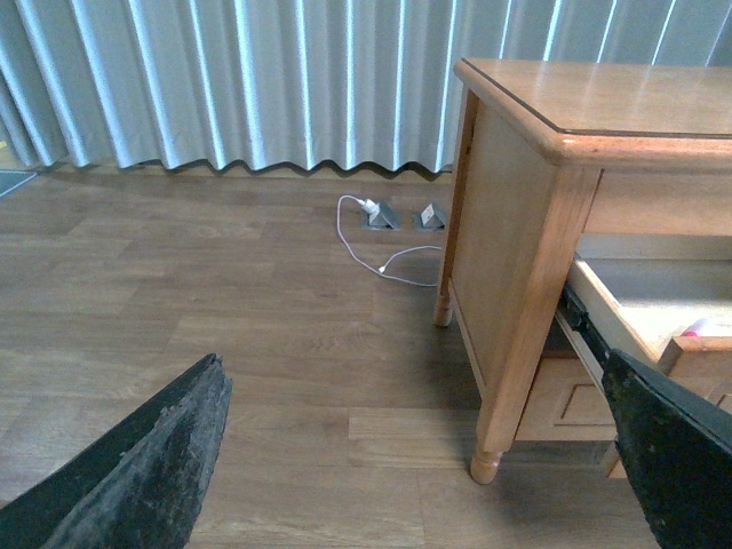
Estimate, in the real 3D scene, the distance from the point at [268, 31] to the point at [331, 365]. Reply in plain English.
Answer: I'd say 113.3 cm.
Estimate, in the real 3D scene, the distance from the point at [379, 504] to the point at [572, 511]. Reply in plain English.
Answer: I'd say 26.8 cm.
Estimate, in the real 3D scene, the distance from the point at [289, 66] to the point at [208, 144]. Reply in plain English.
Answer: I'd say 40.7 cm.
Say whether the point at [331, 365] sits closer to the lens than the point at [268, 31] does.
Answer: yes
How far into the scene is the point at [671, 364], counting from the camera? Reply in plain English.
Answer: The depth is 30.5 cm.
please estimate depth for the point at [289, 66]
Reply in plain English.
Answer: 150.0 cm or so.
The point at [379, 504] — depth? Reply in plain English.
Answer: Its depth is about 63.9 cm.
